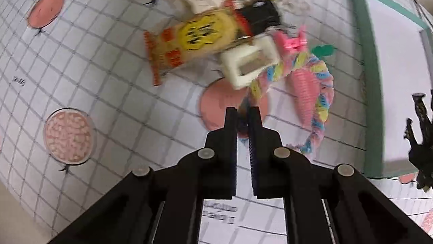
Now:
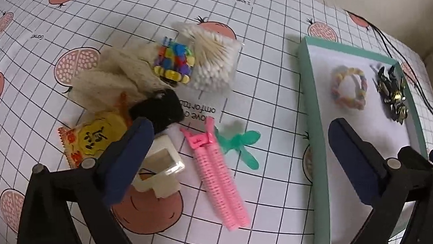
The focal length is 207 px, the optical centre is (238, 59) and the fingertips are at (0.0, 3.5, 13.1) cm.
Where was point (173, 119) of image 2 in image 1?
[272, 23]
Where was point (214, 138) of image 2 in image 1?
[305, 42]
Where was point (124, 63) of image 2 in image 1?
out of view
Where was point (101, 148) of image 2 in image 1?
[210, 42]
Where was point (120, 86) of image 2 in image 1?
out of view
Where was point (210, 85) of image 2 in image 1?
[294, 5]
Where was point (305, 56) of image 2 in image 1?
[361, 0]
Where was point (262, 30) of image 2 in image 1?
out of view
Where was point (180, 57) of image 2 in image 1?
out of view
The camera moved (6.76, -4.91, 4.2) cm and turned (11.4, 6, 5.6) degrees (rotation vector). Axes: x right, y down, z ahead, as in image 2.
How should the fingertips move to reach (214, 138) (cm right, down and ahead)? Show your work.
Match in image 1: (305, 42)
Lens distortion: small
With the camera's turn undone = (305, 42) rotated by (-11.4, -6, -5.6) degrees = (282, 78)
Shift in x = 282 − 214 = 68 px
Pixels from centre = 282 − 238 = 44 px
Depth = (focal length × move right − pixels from centre × move ahead) ÷ shift = (207 × 6.76 − 44 × 4.2) ÷ 68 = (1399.32 − 184.8) ÷ 68 = 1214.52 ÷ 68 = 17.9 cm
Right of the camera ≈ -2.2 cm
Down from the camera ≈ 7.2 cm
From the fingertips = (right, down, depth) − fingertips = (-2.2, 7.2, 17.9) − (0.0, 3.5, 13.1) = (-2.2, 3.7, 4.8) cm
Is that point where the fingertips would close? no
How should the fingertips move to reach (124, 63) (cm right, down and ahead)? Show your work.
Match in image 1: out of view, so can't triangulate
Depth by eye ≈ 17.0 cm
Right of the camera ≈ -10.5 cm
Down from the camera ≈ 0.4 cm
From the fingertips = (right, down, depth) − fingertips = (-10.5, 0.4, 17.0) − (0.0, 3.5, 13.1) = (-10.5, -3.1, 3.9) cm
Is that point where the fingertips would close? no
